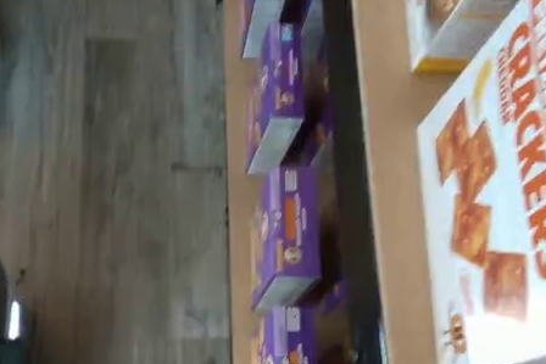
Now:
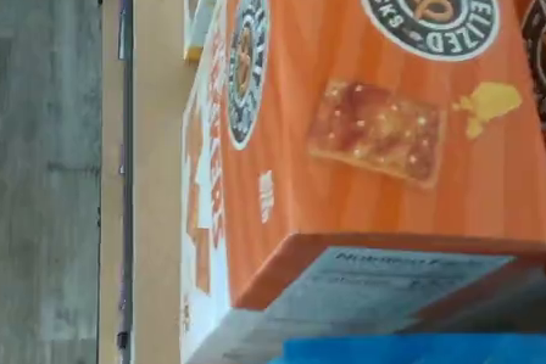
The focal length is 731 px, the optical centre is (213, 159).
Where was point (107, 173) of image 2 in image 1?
[234, 174]
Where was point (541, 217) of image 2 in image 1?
out of view
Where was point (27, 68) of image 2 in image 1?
[150, 70]
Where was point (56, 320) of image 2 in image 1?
[186, 319]
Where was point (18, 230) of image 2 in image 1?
[147, 230]
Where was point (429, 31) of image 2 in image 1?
out of view
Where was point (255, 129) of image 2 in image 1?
out of view
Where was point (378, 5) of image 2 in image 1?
out of view
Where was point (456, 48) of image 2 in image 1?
out of view
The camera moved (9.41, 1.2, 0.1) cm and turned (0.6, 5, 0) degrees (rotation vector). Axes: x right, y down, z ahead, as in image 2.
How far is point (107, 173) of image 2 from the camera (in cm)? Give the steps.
In image 1: (234, 174)
Lens distortion: small
Without the rotation = (234, 174) rotated by (-0.6, -5, 0) degrees = (170, 182)
Parallax in x = 170 - 107 = 63 px
Pixels from centre = 170 - 213 = -43 px
Depth = (focal length * move right - pixels from centre * move ahead) / parallax = (731 * 9.41 - (-43) * 0.1) / 63 = (6878.71 - (-4.3)) / 63 = 6883.01 / 63 = 109.3 cm
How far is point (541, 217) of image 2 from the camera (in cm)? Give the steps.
In image 1: out of view, so can't triangulate
Depth by eye ~ 18.3 cm
